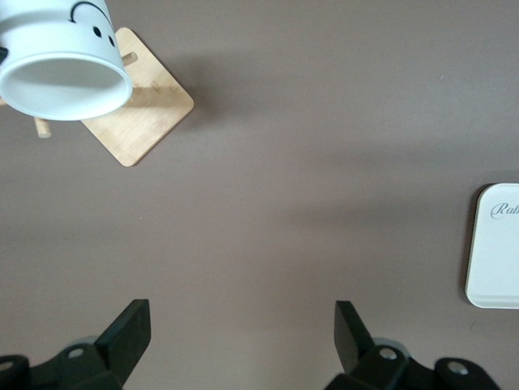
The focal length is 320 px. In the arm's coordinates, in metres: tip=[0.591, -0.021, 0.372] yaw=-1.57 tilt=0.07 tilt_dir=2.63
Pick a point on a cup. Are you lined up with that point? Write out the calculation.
Cup: pixel (63, 73)
Where the gripper would land: (263, 202)
Error right in the picture ≈ -0.160 m
Error up in the picture ≈ 0.155 m
Picture right, in the arm's axes = (cos(yaw), sin(yaw)) = (cos(-1.57), sin(-1.57)) = (0.001, -1.000)
Picture up, in the arm's axes = (-sin(yaw), cos(yaw)) = (1.000, 0.001)
Move = error right × picture right + error up × picture up = -0.160 × (0.001, -1.000) + 0.155 × (1.000, 0.001) = (0.155, 0.160) m
Target = tip + move = (0.591, -0.021) + (0.155, 0.160) = (0.746, 0.139) m
Distance to move = √(0.155² + 0.160²) = 0.223 m
Lined up (within 0.02 m)? 0.223 ≥ 0.02, so no
